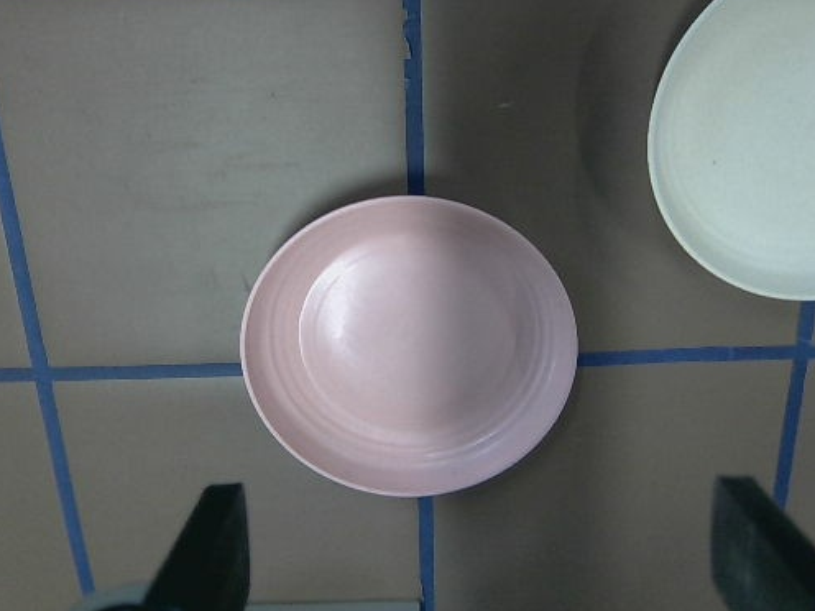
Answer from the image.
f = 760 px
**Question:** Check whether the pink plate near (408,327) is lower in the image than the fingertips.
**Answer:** No.

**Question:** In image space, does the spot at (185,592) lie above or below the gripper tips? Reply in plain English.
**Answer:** In the shot, the spot at (185,592) is below the gripper tips.

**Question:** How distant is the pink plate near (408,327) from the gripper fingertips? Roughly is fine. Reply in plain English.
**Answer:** I estimate 13 inches.

